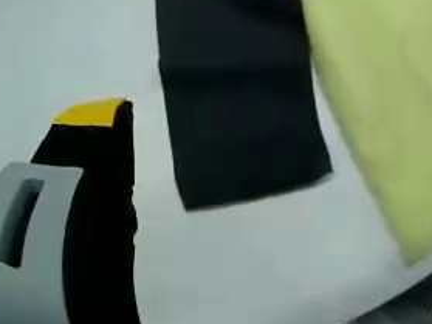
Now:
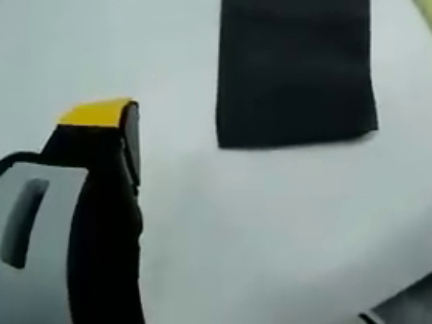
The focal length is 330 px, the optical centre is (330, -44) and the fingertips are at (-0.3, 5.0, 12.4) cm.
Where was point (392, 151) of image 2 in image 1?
[348, 193]
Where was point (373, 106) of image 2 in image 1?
[325, 149]
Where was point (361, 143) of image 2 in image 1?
[318, 186]
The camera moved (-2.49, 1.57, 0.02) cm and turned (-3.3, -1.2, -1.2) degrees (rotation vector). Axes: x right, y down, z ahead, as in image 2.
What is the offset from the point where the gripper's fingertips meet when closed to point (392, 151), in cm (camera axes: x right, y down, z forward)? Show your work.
Same point in image 1: (348, 193)
Lens distortion: too large to triangulate
Depth by eye: about 16.2 cm
Right of the camera: about 3.6 cm
Down from the camera: about 11.1 cm
From the fingertips = (right, down, depth) - fingertips = (3.6, 11.1, 16.2) - (-0.3, 5.0, 12.4) = (3.9, 6.1, 3.8) cm
Between the fingers? no
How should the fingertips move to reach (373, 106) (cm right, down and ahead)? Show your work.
Same point in image 1: (325, 149)
Lens distortion: too large to triangulate
Depth by eye: about 17.9 cm
Right of the camera: about 2.6 cm
Down from the camera: about 8.8 cm
From the fingertips = (right, down, depth) - fingertips = (2.6, 8.8, 17.9) - (-0.3, 5.0, 12.4) = (2.9, 3.8, 5.5) cm
Between the fingers? no
